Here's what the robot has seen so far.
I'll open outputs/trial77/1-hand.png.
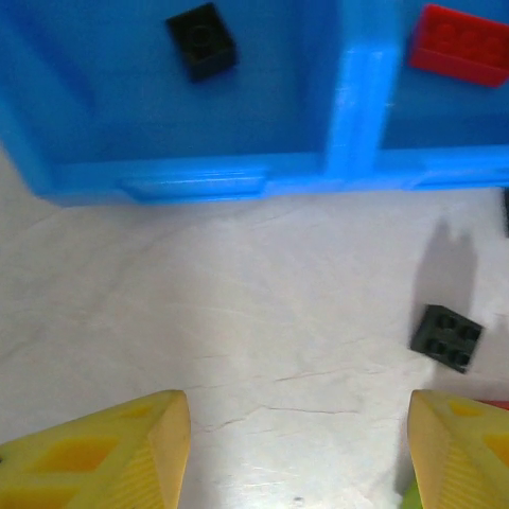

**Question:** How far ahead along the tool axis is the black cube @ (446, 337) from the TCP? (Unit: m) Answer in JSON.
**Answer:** {"value_m": 0.13}

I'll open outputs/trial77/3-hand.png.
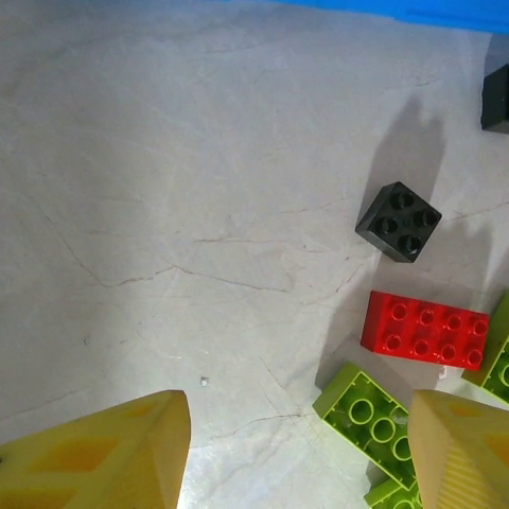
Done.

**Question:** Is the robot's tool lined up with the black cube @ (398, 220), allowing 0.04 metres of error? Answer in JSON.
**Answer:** {"value": false}

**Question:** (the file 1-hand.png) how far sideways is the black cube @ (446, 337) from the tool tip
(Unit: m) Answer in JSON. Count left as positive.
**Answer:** {"left_m": -0.09}

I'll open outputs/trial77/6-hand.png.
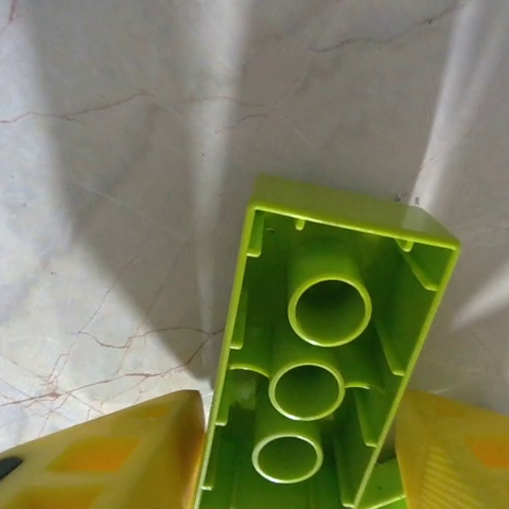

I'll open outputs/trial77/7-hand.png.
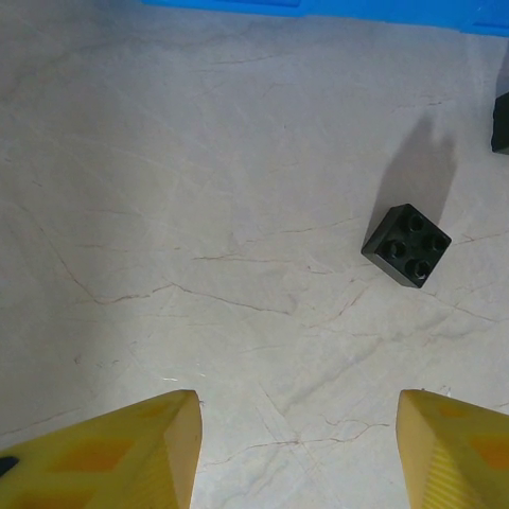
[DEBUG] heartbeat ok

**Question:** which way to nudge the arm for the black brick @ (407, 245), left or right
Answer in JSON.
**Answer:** {"value": "right"}

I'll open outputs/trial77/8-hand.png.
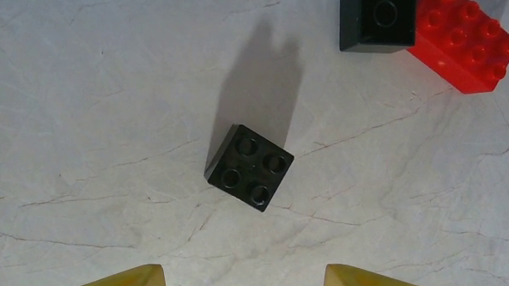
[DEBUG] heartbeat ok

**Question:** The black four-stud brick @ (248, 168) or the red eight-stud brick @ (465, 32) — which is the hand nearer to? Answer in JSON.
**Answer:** {"value": "black four-stud brick"}

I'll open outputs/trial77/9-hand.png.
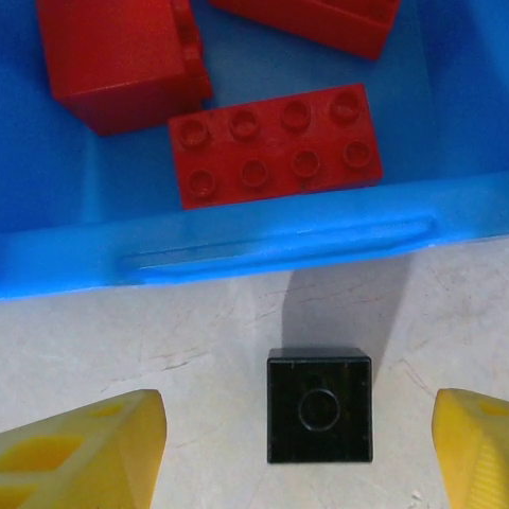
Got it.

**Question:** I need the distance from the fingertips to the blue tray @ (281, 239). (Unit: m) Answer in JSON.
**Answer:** {"value_m": 0.04}

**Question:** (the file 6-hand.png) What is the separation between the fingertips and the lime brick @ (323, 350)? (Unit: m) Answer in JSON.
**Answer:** {"value_m": 0.02}

